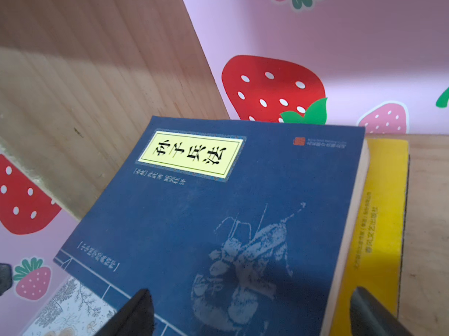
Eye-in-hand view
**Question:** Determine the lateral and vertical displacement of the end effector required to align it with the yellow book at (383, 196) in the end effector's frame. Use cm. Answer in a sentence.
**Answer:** Centering the claw on the yellow book at (383, 196) means moving it 7.8 cm to the right and 0.7 cm up.

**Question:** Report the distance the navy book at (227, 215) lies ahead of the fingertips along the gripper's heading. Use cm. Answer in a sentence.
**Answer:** Projected onto the approach axis, the distance from the fingertips to the navy book at (227, 215) comes to 5.3 cm.

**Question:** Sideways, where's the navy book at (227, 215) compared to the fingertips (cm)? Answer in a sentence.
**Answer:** Measured left/right from the fingertips, the navy book at (227, 215) sits 1.2 cm to the left.

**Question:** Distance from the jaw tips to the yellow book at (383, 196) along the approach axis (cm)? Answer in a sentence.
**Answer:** Along the gripper's pointing direction, the yellow book at (383, 196) lies ahead of the fingertips by 5.7 cm.

